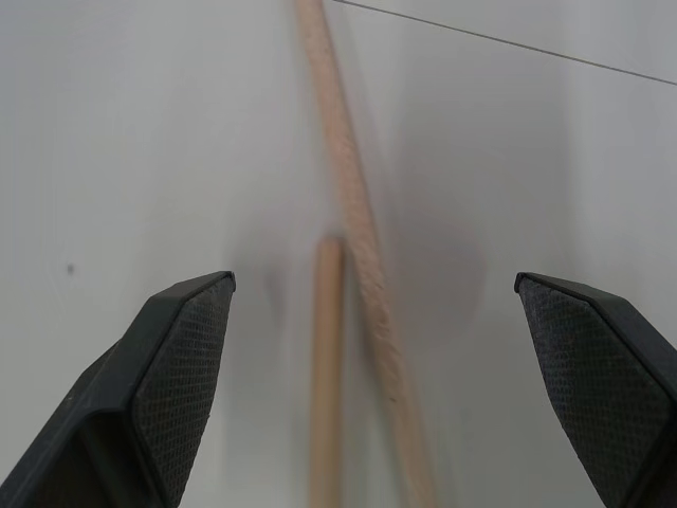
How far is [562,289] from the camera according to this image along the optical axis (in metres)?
0.084

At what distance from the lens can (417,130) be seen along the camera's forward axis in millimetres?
123

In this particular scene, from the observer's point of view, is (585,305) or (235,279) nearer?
(585,305)

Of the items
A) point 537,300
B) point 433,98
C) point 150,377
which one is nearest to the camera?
point 150,377

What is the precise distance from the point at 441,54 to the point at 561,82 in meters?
0.038

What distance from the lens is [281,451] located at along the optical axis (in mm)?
103

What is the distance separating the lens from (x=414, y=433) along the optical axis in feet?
0.337

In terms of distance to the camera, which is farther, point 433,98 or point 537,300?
point 433,98

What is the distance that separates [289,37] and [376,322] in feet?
0.295

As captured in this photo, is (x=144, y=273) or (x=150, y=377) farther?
(x=144, y=273)

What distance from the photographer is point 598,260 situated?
115 millimetres

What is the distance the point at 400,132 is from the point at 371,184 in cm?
1.9

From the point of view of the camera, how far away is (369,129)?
12.2 centimetres

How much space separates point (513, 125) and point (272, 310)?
0.089m

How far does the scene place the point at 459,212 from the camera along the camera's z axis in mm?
117

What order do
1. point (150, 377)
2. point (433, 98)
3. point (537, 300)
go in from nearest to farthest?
point (150, 377), point (537, 300), point (433, 98)

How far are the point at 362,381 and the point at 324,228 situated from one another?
42 mm

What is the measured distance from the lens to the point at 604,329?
69mm

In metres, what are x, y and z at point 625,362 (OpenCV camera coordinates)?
(0.044, 0.017, 0.064)

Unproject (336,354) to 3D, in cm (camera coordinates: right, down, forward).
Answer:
(0.0, 2.5, 10.6)

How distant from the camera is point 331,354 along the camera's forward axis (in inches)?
4.16

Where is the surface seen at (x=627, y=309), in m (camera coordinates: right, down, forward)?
(0.049, 0.009, 0.070)

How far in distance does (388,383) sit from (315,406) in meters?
0.019
